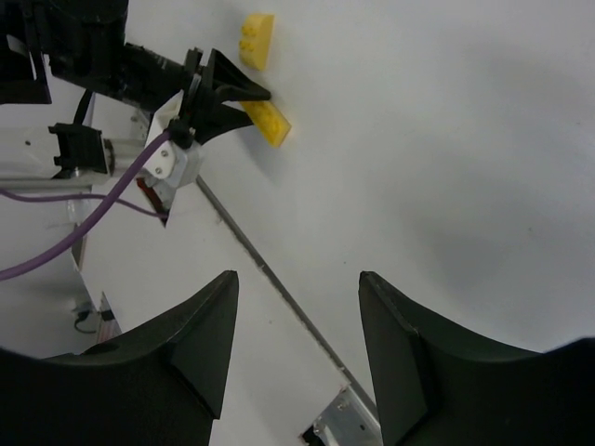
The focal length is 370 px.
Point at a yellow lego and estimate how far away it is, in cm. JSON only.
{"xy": [257, 30], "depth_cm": 41.6}
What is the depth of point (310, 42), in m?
0.388
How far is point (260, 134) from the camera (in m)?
0.458
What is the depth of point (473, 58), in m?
0.280
